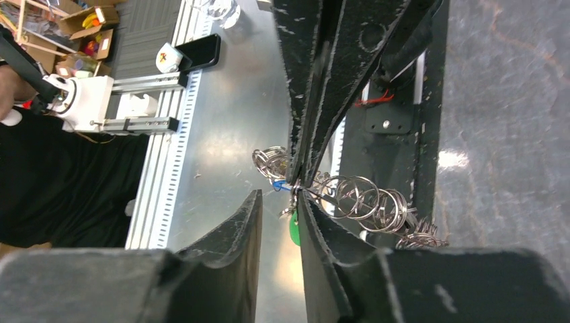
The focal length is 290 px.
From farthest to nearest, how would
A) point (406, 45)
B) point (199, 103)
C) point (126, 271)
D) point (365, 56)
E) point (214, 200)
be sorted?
point (199, 103) > point (214, 200) > point (406, 45) > point (365, 56) > point (126, 271)

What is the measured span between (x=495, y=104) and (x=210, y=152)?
19.66 inches

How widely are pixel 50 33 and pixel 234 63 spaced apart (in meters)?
2.691

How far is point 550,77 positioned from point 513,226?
0.202m

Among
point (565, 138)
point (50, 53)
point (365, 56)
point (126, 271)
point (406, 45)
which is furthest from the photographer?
point (50, 53)

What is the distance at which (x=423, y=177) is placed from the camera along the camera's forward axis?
16.76 inches

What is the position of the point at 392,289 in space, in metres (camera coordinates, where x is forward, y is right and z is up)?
(0.035, 0.013, -0.015)

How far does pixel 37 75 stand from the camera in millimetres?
684

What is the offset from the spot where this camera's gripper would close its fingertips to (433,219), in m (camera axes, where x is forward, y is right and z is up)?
(0.257, 0.214, -0.064)

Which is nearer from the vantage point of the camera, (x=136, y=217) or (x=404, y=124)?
(x=404, y=124)

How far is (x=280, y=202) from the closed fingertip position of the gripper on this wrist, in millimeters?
370

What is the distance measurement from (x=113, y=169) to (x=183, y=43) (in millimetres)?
449

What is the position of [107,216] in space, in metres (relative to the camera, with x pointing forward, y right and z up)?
(0.863, -0.528, -0.163)

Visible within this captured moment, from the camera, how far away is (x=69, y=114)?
2.403 ft

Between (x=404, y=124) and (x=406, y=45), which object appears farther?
(x=404, y=124)

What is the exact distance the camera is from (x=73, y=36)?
7.770 feet

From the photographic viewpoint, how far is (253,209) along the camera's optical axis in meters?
0.116

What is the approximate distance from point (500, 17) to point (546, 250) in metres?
0.327

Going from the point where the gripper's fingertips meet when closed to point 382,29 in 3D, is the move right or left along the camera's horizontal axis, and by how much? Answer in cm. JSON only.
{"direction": "right", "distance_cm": 3.3}

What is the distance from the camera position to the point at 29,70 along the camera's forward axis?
67.4cm

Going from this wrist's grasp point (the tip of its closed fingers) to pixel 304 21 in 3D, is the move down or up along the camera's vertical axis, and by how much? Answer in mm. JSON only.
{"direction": "up", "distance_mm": 64}

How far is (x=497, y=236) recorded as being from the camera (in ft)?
1.213

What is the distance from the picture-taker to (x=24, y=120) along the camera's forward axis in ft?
2.473

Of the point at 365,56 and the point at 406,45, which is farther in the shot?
the point at 406,45

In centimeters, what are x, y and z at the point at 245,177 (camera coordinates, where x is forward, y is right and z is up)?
(55.8, -7.5, -2.9)

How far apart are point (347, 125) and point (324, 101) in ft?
1.265

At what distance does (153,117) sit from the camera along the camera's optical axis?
26.44 inches
